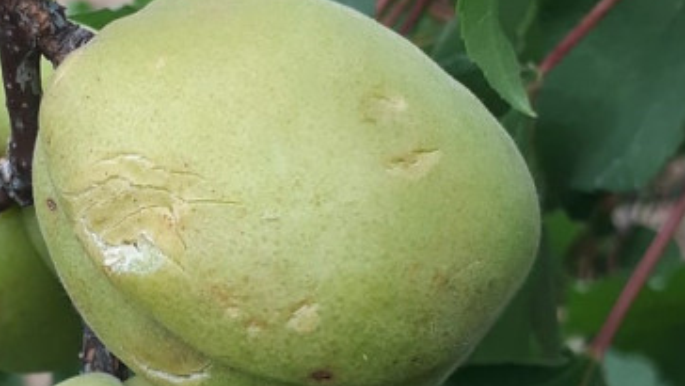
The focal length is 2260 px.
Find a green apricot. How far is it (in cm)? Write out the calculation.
Location: (279, 204)
Endpoints: (42, 110), (509, 298)
Apparent size = √((509 − 42)² + (298 − 110)²) = 503 px
Real size ≈ 4.2 cm
Depth = focal length × real size / apparent size = 2260 × 4.2 / 503 = 18.9 cm
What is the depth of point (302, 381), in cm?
18.9
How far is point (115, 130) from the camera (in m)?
0.189
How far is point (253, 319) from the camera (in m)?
0.186
